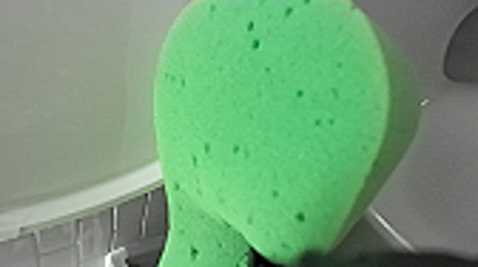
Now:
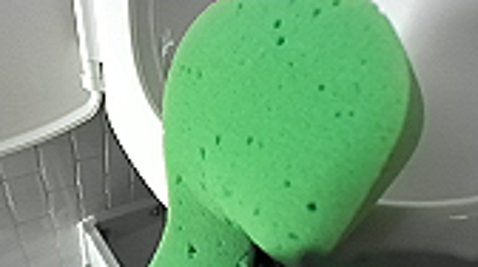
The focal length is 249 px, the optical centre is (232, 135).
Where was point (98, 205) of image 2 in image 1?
[130, 238]
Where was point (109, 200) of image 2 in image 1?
[143, 231]
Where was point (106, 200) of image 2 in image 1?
[140, 232]
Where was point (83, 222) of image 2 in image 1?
[112, 255]
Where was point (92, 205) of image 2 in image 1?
[125, 235]
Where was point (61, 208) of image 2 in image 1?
[90, 238]
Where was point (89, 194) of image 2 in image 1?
[124, 222]
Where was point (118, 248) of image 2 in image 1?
out of view
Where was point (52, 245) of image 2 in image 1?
out of view
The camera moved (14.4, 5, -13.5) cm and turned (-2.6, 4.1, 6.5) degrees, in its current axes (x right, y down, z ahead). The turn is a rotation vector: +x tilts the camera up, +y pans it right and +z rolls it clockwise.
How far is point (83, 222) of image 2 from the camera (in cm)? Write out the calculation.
Match in image 1: (112, 255)
Lens distortion: small
With the camera's turn undone = (112, 255) rotated by (2.6, -4.1, -6.5) degrees = (106, 259)
Parallax in y = 259 − 222 = 37 px
Pixels from centre = 259 − 135 = 124 px
Depth = (focal length × move down − pixels from centre × move ahead) / parallax = (249 × 5 − 124 × (-13.5)) / 37 = (1245 − (-1674)) / 37 = 2919 / 37 = 78.9 cm
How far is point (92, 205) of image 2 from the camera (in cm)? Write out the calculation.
Match in image 1: (125, 235)
Lens distortion: small
With the camera's turn undone = (125, 235) rotated by (2.6, -4.1, -6.5) degrees = (117, 238)
Parallax in y = 238 − 205 = 33 px
Pixels from centre = 238 − 135 = 103 px
Depth = (focal length × move down − pixels from centre × move ahead) / parallax = (249 × 5 − 103 × (-13.5)) / 33 = (1245 − (-1390.5)) / 33 = 2635.5 / 33 = 79.9 cm
